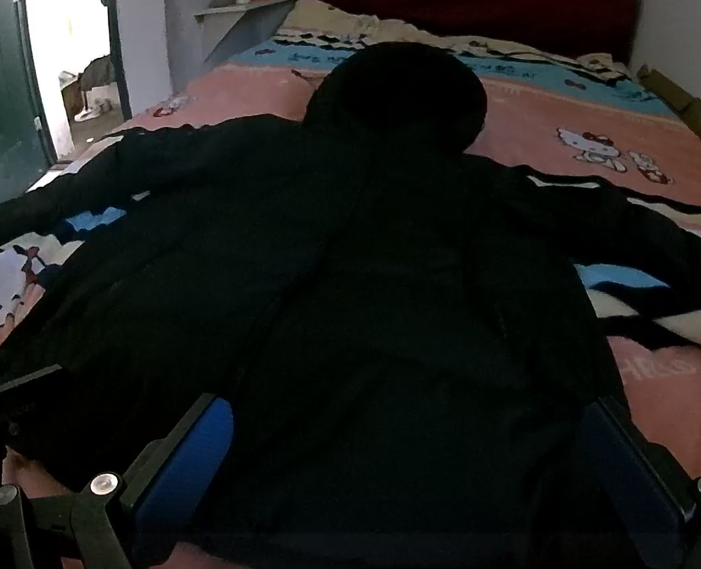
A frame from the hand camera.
the spot at (x=190, y=218) depth (inches): 16.2
farther target (the bedcover at (x=698, y=404), the small shelf at (x=245, y=8)): small shelf
farther target (the spot at (x=541, y=14), the spot at (x=680, y=449)): spot at (x=541, y=14)
greater camera distance (the spot at (x=323, y=159), the spot at (x=403, y=283)): spot at (x=323, y=159)
viewer distance to the spot at (x=532, y=285) (inches): 13.1
